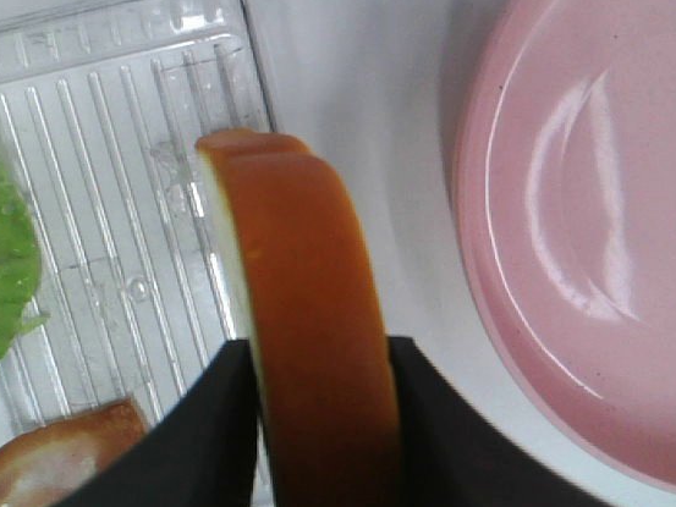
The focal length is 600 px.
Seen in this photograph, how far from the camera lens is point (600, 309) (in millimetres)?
220

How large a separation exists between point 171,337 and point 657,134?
0.184 m

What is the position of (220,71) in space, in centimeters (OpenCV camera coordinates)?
(-4.0, -6.2, 20.3)

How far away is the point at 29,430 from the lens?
0.226 meters

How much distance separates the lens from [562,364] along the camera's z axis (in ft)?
0.722

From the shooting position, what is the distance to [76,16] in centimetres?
19.8

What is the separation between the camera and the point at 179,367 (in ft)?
0.736

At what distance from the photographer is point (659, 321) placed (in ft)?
0.730

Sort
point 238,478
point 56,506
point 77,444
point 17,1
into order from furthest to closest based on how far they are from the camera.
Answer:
1. point 77,444
2. point 17,1
3. point 238,478
4. point 56,506

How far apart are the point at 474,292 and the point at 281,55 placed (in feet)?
0.338

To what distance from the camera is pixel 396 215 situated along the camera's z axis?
217mm

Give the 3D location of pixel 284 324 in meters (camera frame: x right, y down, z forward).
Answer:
(-0.008, 0.010, 0.085)

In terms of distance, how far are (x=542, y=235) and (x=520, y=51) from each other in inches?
2.46

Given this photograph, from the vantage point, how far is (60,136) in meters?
0.206

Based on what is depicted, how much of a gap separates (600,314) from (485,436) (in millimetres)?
155

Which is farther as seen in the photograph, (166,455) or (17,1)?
(17,1)

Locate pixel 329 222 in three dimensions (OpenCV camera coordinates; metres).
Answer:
(-0.001, -0.005, 0.090)

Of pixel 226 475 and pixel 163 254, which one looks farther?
pixel 163 254

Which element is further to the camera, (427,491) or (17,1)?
(17,1)

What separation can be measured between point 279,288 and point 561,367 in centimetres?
16.3

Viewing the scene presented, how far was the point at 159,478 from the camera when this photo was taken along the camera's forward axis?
2.87 inches

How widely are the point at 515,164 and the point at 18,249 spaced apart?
6.82 inches

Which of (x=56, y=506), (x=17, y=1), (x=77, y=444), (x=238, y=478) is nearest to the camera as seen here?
(x=56, y=506)
